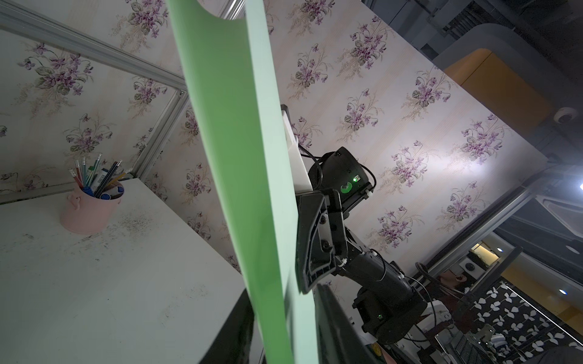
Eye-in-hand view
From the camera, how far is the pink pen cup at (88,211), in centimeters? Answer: 48.9
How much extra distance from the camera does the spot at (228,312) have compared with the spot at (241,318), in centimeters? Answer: 55.6
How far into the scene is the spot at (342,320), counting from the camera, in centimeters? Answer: 7.2
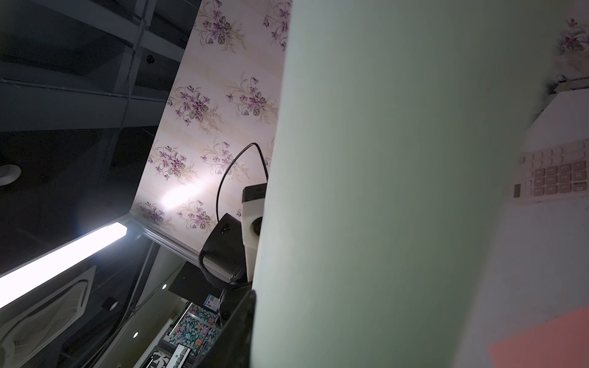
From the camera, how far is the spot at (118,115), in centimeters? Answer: 222.9
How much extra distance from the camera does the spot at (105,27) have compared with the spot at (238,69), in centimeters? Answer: 107.4
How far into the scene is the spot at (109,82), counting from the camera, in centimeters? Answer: 206.6
